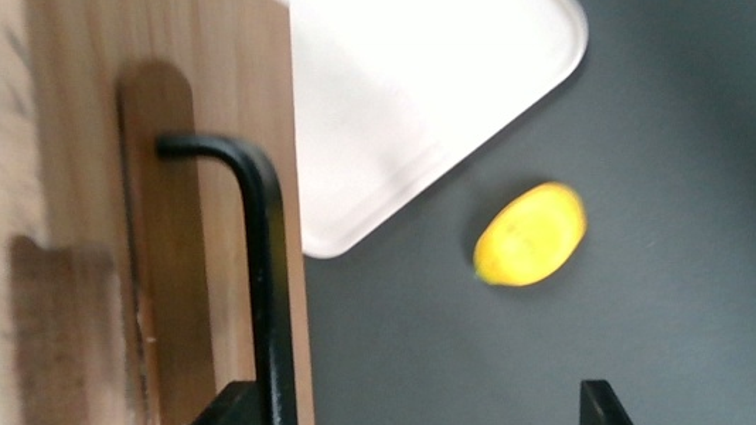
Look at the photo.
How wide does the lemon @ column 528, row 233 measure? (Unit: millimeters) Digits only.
54
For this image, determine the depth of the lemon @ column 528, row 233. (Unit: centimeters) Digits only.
36.7
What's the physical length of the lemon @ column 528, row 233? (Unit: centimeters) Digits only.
8.8
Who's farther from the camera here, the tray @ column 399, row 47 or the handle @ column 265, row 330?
tray
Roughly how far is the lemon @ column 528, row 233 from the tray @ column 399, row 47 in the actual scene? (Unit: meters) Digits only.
0.166
